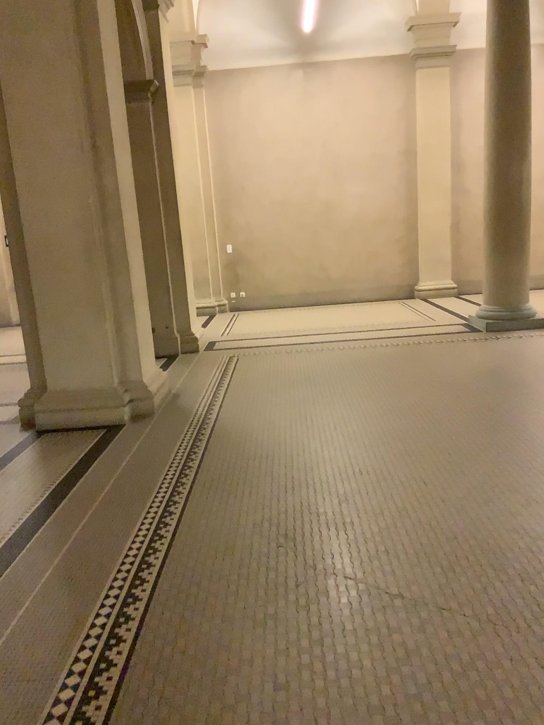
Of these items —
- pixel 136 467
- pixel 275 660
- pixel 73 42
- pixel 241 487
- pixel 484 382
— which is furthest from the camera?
pixel 484 382

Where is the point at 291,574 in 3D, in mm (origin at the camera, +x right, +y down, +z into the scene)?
(86, 901, 2463)

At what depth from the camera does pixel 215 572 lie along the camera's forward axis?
2.52 meters

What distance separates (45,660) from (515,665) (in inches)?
60.8

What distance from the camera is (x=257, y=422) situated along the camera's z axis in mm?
4438

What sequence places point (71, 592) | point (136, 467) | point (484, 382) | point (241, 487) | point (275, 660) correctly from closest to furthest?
point (275, 660), point (71, 592), point (241, 487), point (136, 467), point (484, 382)

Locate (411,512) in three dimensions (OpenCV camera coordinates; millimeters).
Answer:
(676, 763, 2910)

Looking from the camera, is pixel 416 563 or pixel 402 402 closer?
pixel 416 563

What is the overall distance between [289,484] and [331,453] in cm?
51

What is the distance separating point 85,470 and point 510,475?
2.50 m

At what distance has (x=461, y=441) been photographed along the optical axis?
12.3 ft

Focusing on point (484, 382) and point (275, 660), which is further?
point (484, 382)

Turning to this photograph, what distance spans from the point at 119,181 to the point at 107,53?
92cm

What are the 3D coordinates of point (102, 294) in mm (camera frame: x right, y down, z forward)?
(-1343, -477, 4797)

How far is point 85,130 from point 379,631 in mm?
4022

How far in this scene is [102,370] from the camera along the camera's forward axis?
4855 millimetres

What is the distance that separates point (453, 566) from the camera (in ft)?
7.95

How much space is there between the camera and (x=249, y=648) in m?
2.04

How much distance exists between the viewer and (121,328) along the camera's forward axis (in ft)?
16.0

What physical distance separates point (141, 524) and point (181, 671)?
110 cm

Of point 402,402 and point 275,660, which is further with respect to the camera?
point 402,402

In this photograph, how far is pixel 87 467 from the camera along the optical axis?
3.82m

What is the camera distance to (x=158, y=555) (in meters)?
2.69
